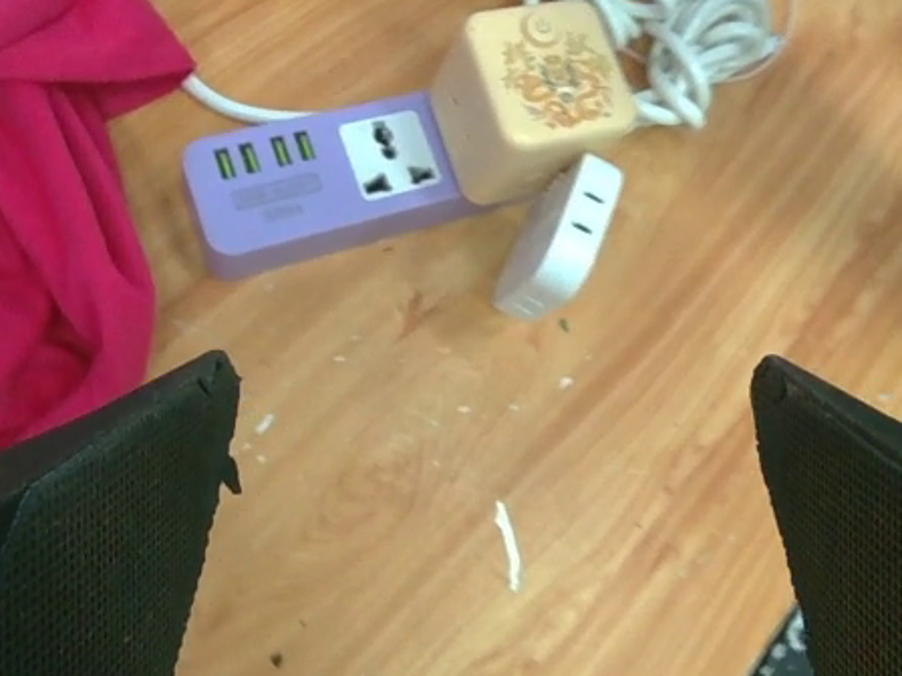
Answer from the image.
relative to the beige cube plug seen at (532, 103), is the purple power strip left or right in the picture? Left.
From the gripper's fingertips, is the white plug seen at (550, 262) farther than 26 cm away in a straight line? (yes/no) No.
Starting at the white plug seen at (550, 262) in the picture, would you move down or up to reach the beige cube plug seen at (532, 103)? Up.
